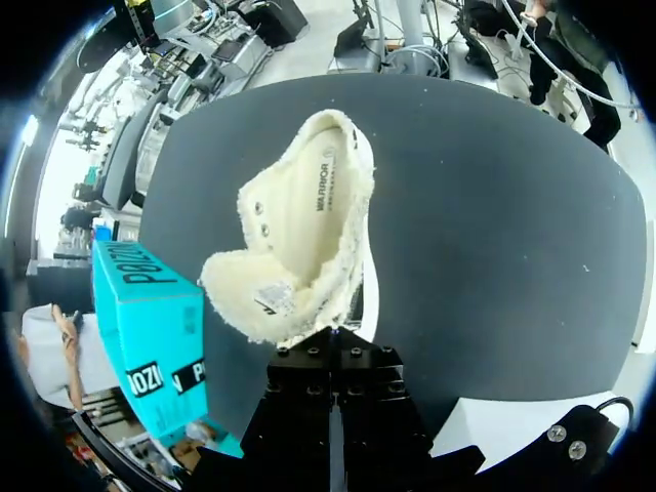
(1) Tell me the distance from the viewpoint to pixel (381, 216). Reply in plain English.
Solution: The depth of pixel (381, 216) is 216 millimeters.
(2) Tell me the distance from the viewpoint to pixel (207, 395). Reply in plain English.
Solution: The depth of pixel (207, 395) is 306 millimeters.
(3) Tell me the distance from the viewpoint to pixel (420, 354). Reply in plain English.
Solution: The depth of pixel (420, 354) is 194 millimeters.
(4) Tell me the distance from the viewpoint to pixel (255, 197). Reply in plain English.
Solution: The depth of pixel (255, 197) is 158 millimeters.
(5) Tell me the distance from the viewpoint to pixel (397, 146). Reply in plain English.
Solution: The depth of pixel (397, 146) is 213 millimeters.
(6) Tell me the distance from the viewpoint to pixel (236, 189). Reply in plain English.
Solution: The depth of pixel (236, 189) is 289 millimeters.
